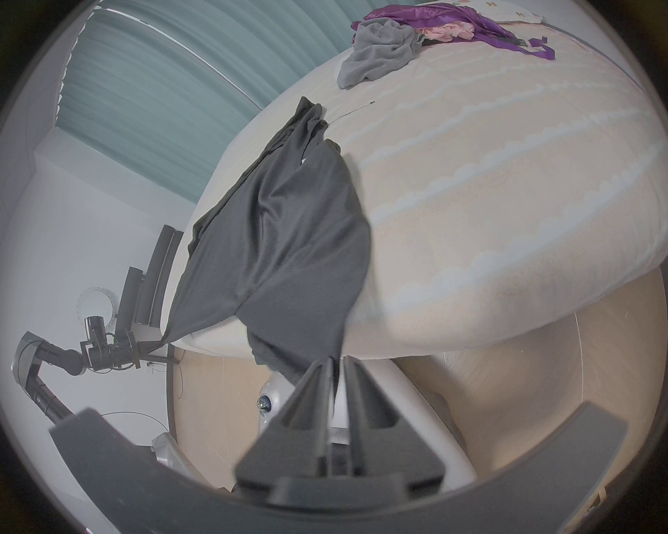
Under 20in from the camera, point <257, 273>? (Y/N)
Y
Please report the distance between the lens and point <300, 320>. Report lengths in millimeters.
151mm
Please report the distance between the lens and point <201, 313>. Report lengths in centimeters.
27.6cm
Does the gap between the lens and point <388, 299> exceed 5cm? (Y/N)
Y
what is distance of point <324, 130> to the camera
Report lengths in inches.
10.8in
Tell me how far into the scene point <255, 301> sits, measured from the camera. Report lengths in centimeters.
18.7cm
